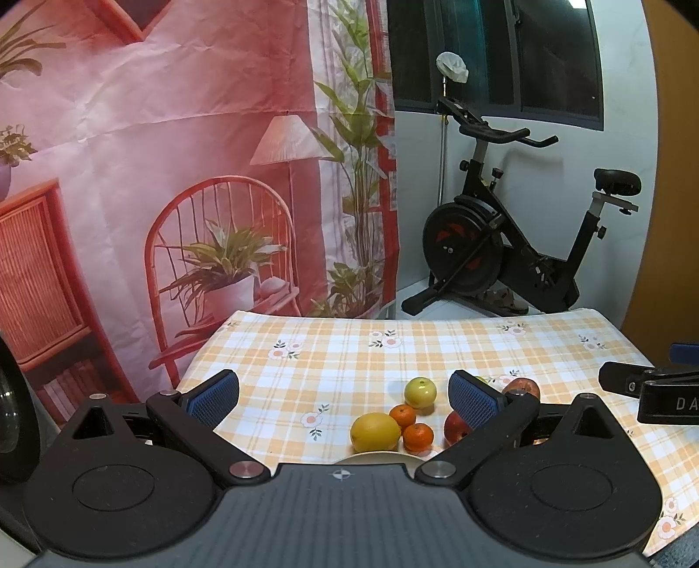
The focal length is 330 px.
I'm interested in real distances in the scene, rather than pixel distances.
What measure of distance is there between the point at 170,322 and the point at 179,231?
0.661 feet

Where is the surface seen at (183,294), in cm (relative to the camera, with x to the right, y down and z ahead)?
(-34.6, -0.3, 65.6)

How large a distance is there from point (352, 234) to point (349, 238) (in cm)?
1.7

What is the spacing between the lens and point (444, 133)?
5.356 ft

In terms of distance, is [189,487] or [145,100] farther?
[145,100]

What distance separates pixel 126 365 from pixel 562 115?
1.938 meters

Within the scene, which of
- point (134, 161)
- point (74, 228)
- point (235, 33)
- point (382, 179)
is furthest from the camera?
point (382, 179)

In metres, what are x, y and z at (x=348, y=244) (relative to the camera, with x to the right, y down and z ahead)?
(0.021, -0.165, 1.037)

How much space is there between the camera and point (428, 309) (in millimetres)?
1651

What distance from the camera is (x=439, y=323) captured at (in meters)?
0.658

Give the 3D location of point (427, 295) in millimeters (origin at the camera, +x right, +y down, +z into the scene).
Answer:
(447, -5, 1680)

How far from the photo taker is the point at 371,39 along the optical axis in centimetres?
82.8

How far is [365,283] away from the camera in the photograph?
3.759ft

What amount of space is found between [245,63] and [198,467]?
2.596ft

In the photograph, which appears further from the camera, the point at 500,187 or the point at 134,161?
the point at 500,187

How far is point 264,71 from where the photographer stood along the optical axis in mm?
622

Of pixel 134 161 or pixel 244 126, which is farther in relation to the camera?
pixel 244 126

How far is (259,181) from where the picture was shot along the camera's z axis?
2.370ft

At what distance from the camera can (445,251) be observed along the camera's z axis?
159.4cm

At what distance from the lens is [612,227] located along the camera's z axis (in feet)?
3.500

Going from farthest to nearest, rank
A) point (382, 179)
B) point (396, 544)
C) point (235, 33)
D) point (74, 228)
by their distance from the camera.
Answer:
point (382, 179)
point (235, 33)
point (74, 228)
point (396, 544)

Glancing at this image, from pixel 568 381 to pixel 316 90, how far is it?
2.917ft

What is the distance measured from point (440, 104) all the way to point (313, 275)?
1003 mm
